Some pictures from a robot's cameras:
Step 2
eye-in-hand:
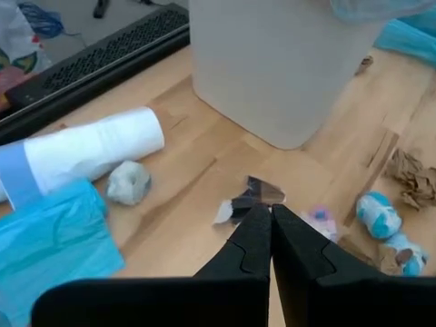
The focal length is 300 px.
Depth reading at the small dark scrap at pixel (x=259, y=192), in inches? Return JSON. {"value_in": 12}
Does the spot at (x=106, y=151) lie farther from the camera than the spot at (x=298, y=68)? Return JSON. {"value": true}
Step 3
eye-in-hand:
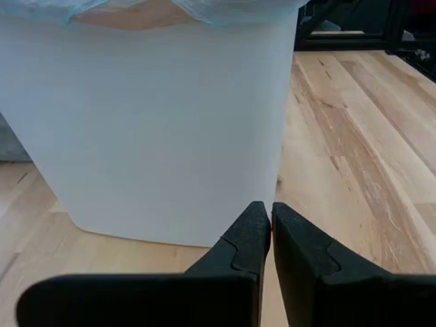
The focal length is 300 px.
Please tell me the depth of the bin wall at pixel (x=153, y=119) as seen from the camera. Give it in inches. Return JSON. {"value_in": 7}
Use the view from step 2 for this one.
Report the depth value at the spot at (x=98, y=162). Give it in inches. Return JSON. {"value_in": 13}
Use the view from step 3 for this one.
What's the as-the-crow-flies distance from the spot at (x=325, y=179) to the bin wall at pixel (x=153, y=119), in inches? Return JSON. {"value_in": 8}
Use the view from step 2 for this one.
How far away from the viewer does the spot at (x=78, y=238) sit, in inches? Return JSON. {"value_in": 11}
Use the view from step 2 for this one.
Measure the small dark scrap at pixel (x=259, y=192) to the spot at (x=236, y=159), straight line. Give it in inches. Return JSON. {"value_in": 3}
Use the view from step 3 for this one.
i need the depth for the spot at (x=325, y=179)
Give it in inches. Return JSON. {"value_in": 12}
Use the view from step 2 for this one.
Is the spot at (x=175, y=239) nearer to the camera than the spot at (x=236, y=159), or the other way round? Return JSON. {"value": "spot at (x=175, y=239)"}
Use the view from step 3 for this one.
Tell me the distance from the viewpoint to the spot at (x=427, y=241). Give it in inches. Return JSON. {"value_in": 9}
